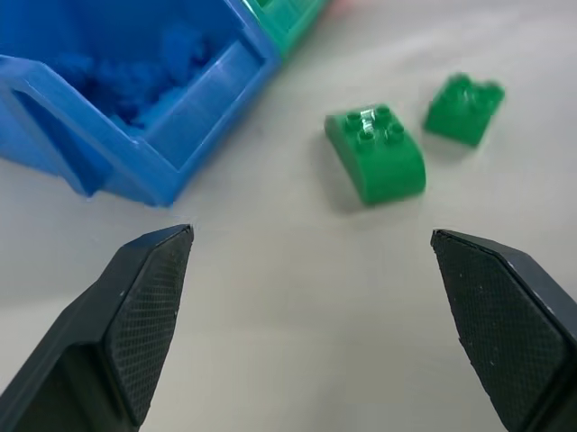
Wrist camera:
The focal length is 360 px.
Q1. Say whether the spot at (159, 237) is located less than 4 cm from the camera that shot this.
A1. no

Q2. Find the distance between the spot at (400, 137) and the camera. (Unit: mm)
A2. The depth is 169 mm.

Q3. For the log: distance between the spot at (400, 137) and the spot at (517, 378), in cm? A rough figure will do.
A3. Estimated: 12 cm.

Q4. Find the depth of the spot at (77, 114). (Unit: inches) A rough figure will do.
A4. It's 5 in away.

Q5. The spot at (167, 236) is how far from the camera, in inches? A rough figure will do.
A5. I'd estimate 3 in.

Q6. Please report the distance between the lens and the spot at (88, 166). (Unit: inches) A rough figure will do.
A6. Estimated at 7 in.

